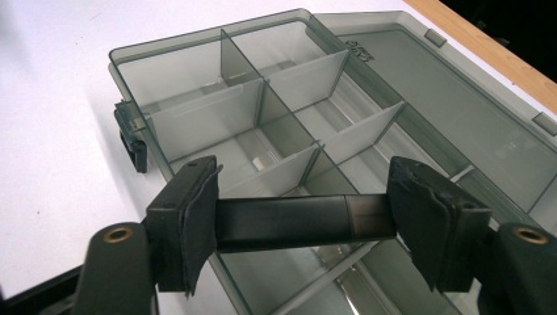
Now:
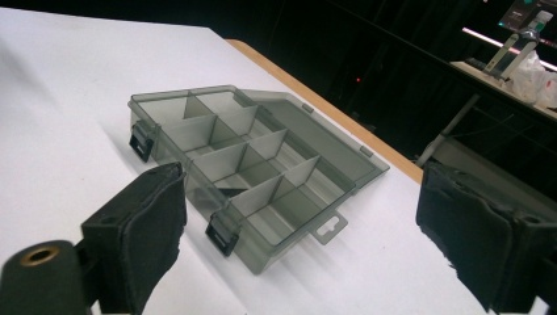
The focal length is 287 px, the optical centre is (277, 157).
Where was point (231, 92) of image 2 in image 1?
[302, 22]
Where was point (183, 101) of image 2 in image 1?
[215, 48]
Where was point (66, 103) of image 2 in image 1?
[45, 60]
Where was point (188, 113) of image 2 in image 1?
[226, 69]
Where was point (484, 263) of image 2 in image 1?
on the gripper
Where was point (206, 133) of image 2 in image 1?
[251, 111]
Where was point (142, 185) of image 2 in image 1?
on the gripper
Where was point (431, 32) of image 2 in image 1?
out of view
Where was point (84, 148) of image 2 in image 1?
[55, 147]
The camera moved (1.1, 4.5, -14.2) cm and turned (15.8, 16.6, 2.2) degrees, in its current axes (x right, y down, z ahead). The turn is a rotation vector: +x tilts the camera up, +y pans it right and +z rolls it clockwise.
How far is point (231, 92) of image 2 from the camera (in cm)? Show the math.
Same point in image 1: (302, 22)
Lens distortion: small
Corrected for the turn = (302, 22) rotated by (-15.8, -16.6, -2.2) degrees = (215, 109)
Disparity in y = 109 - 92 = 17 px
Pixels from centre = 109 - 157 = -48 px
Depth = (focal length · move down - pixels from centre · move ahead) / disparity = (287 · 4.5 - (-48) · (-14.2)) / 17 = (1291.5 - 681.6) / 17 = 609.9 / 17 = 35.9 cm
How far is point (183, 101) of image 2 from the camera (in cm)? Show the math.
Same point in image 1: (215, 48)
Lens distortion: small
Corrected for the turn = (215, 48) rotated by (-15.8, -16.6, -2.2) degrees = (123, 130)
Disparity in x = 123 - 183 = -60 px
Pixels from centre = 123 - 277 = -154 px
Depth = (focal length · move right - pixels from centre · move ahead) / disparity = (287 · 1.1 - (-154) · (-14.2)) / (-60) = (315.7 - 2186.8) / (-60) = -1871.1 / (-60) = 31.2 cm
